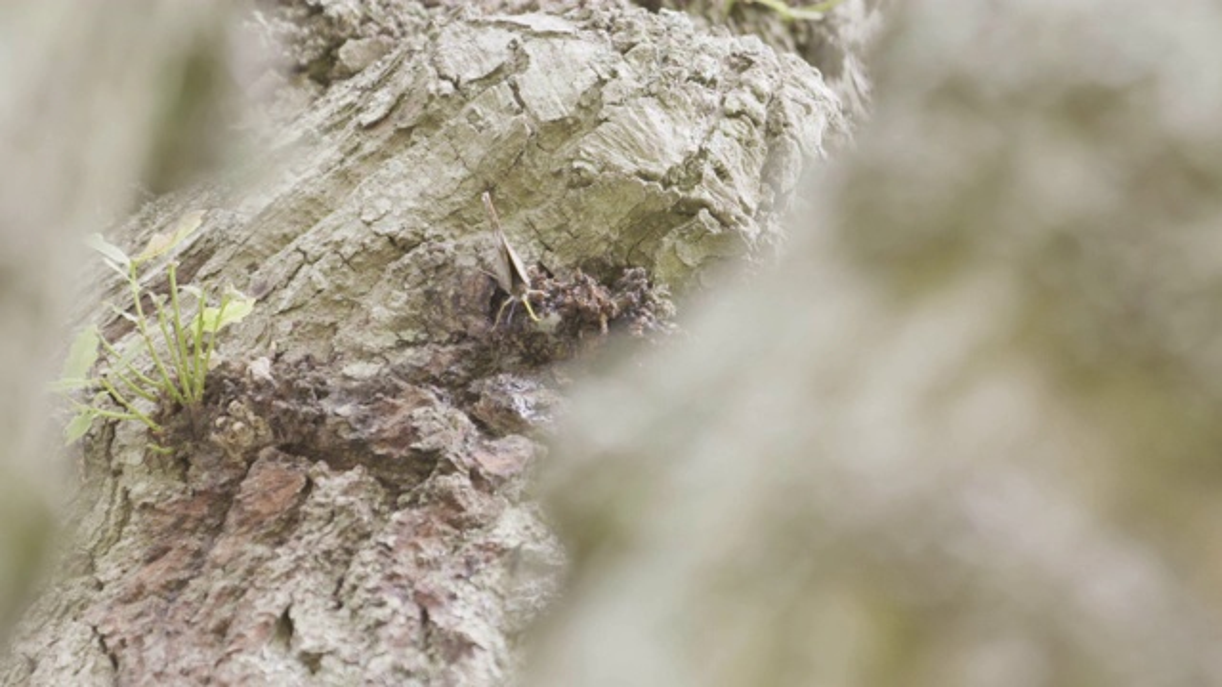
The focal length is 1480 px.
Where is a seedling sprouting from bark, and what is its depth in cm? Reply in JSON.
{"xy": [155, 340], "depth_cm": 48.1}
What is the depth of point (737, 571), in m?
0.326
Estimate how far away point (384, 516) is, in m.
0.422
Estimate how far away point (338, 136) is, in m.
0.514
